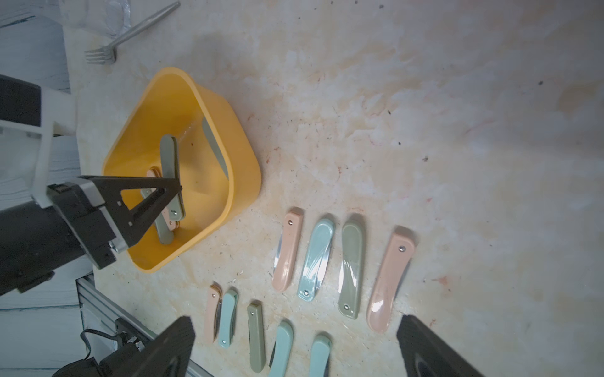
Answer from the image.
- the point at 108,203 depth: 17.9 centimetres.
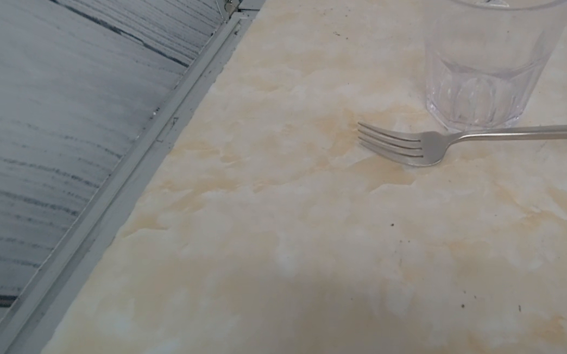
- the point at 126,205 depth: 27.1 centimetres.
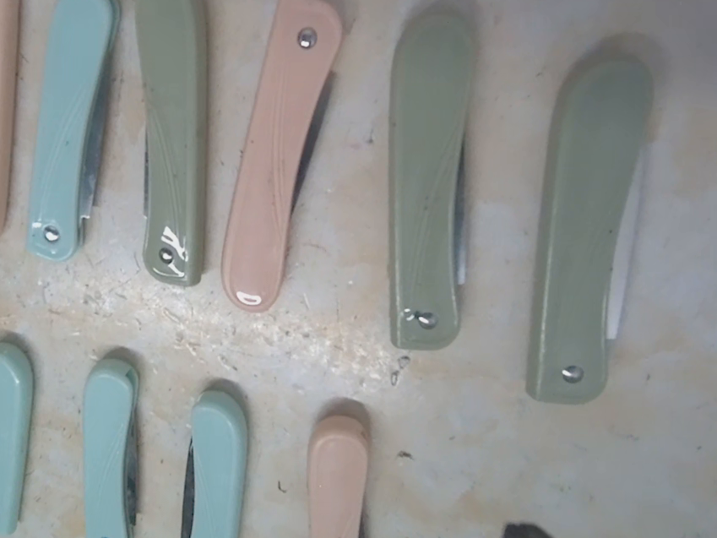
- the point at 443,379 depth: 21.8 centimetres.
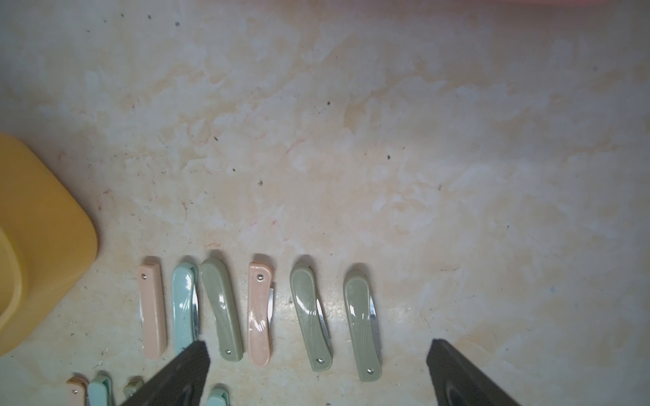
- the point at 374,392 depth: 22.2 centimetres.
